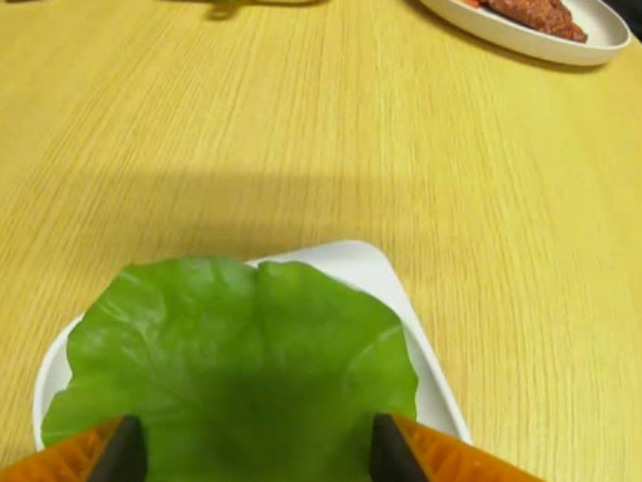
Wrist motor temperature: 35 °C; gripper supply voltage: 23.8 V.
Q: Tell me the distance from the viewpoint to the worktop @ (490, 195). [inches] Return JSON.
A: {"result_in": 9.2}
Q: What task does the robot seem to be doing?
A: It seems to be picking up or placing a lettuce leaf at a white dish, perhaps while preparing food.
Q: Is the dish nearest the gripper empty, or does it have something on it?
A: It has something on it.
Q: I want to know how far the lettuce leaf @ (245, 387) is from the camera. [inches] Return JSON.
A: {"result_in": 5.9}
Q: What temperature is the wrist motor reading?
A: 35 °C
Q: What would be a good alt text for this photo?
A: A robot gripper with orange and black fingers over a green leaf on a white dish, on a light wooden table.
